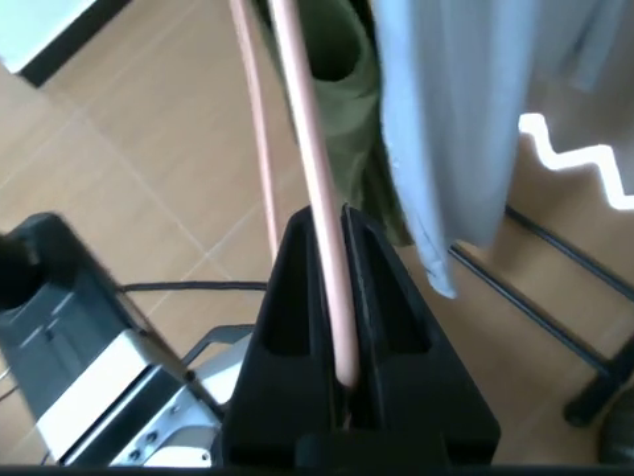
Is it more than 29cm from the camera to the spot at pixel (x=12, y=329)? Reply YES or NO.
YES
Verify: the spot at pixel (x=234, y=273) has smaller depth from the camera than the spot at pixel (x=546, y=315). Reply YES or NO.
NO
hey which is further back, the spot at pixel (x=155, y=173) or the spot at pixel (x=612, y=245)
I'd go with the spot at pixel (x=155, y=173).
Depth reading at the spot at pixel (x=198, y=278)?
Approximately 121.8cm.
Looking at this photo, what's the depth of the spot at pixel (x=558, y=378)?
I'd estimate 92.2cm.
